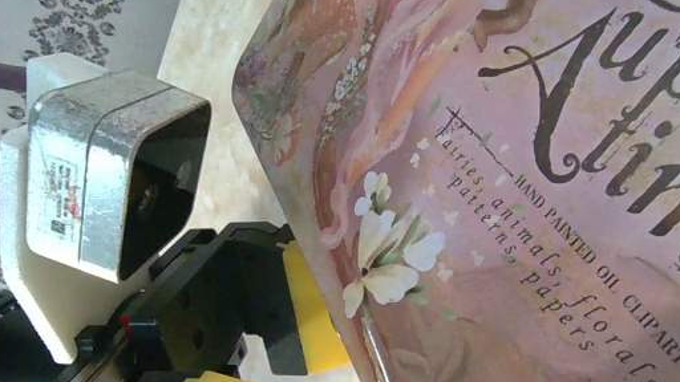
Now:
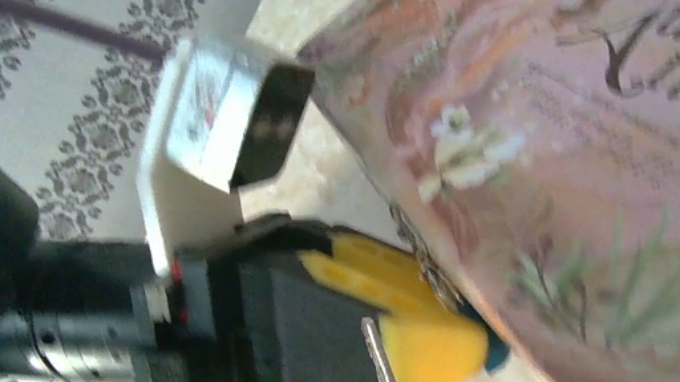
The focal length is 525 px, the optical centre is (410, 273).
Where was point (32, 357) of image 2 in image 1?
out of view
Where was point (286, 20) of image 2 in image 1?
out of view
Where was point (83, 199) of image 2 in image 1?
hidden
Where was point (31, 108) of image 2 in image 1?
out of view
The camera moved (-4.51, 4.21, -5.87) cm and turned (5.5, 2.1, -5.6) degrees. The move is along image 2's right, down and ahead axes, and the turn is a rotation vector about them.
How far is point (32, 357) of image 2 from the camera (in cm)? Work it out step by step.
Same point in image 1: out of view, so can't triangulate
Depth ≈ 18.5 cm
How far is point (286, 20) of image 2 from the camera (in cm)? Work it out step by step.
Same point in image 1: out of view, so can't triangulate
Depth ≈ 55.4 cm
